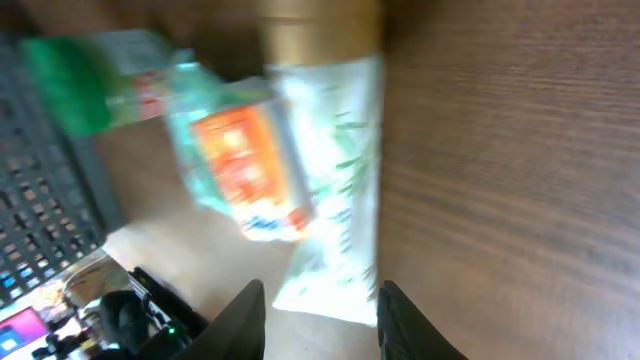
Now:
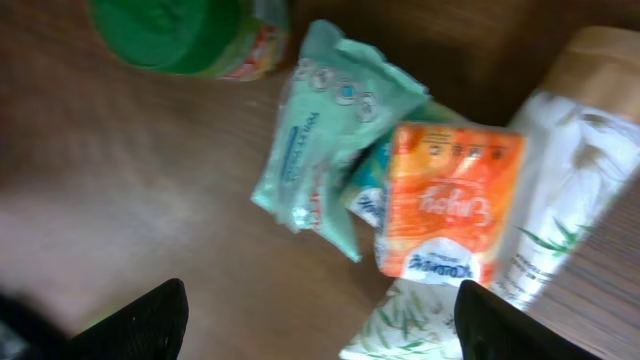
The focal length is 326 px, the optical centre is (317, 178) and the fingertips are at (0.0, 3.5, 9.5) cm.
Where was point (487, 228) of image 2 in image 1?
[274, 185]
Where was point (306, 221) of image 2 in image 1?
[216, 205]
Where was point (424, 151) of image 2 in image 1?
[211, 139]
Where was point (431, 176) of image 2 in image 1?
[223, 156]
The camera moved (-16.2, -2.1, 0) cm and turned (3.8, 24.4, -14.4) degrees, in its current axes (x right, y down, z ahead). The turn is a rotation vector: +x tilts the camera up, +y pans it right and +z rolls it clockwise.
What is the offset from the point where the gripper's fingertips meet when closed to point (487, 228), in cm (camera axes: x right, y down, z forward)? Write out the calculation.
Same point in image 1: (274, 185)
Lens distortion: small
With the camera's turn undone = (274, 185) rotated by (-3.8, -24.4, 14.4) degrees = (112, 177)
Parallax in x = 112 − 487 = -375 px
Pixels from centre = 112 − 317 = -205 px
Depth = (focal length × move right − pixels from centre × move ahead) / parallax = (326 × (-16.2) − (-205) × 0) / (-375) = (-5281.2 − 0) / (-375) = -5281.2 / (-375) = 14.1 cm
Right of the camera = (x − centre x) × depth / focal length = (487 − 317) × 14.1 / 326 = 7.4 cm
Down from the camera = (y − centre y) × depth / focal length = (228 − 178) × 14.1 / 326 = 2.2 cm
From the fingertips = (right, down, depth) − fingertips = (7.4, 2.2, 14.1) − (0.0, 3.5, 9.5) = (7.4, -1.3, 4.6) cm
Between the fingers? no
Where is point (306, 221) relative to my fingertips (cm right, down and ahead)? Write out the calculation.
Same point in image 1: (216, 205)
Lens distortion: small
With the camera's turn undone = (216, 205) rotated by (-3.8, -24.4, 14.4) degrees = (19, 183)
Parallax in x = 19 − 306 = -287 px
Pixels from centre = 19 − 317 = -298 px
Depth = (focal length × move right − pixels from centre × move ahead) / parallax = (326 × (-16.2) − (-298) × 0) / (-287) = (-5281.2 − 0) / (-287) = -5281.2 / (-287) = 18.4 cm
Right of the camera = (x − centre x) × depth / focal length = (306 − 317) × 18.4 / 326 = -0.6 cm
Down from the camera = (y − centre y) × depth / focal length = (221 − 178) × 18.4 / 326 = 2.4 cm
From the fingertips = (right, down, depth) − fingertips = (-0.6, 2.4, 18.4) − (0.0, 3.5, 9.5) = (-0.6, -1.1, 8.9) cm
Between the fingers? no
